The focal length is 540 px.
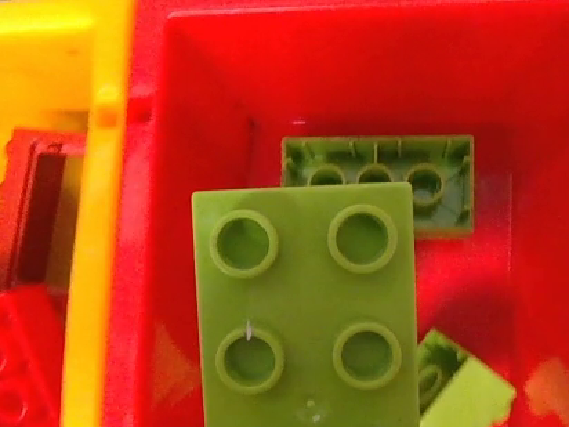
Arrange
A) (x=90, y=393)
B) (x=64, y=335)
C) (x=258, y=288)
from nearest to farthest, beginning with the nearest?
(x=258, y=288), (x=90, y=393), (x=64, y=335)

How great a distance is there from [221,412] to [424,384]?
0.10 m

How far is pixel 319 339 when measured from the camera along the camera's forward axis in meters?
0.08

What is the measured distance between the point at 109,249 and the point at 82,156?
0.09 metres

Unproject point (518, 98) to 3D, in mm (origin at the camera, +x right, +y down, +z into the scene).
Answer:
(69, -34, 160)

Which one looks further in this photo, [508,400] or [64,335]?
[64,335]

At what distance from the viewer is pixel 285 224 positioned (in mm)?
80

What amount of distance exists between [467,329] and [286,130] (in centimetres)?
9.8

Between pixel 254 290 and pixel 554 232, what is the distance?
0.09m

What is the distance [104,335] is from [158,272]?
2.0 centimetres

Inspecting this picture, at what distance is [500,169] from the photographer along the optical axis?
191 millimetres

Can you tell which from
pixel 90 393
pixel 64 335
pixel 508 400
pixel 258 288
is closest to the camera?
pixel 258 288

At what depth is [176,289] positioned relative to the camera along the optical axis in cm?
14.7

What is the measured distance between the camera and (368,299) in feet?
0.26

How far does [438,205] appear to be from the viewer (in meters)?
0.18

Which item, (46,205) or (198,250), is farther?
(46,205)

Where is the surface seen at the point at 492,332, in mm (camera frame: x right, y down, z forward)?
(72, 41, 182)

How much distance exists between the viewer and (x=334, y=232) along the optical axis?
0.08 meters

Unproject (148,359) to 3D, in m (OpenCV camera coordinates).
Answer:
(-0.033, 0.036, 0.131)

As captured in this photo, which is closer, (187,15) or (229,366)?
(229,366)

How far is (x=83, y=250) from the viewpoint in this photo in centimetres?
13.8

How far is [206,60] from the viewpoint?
156 mm

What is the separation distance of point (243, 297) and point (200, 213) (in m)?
0.01
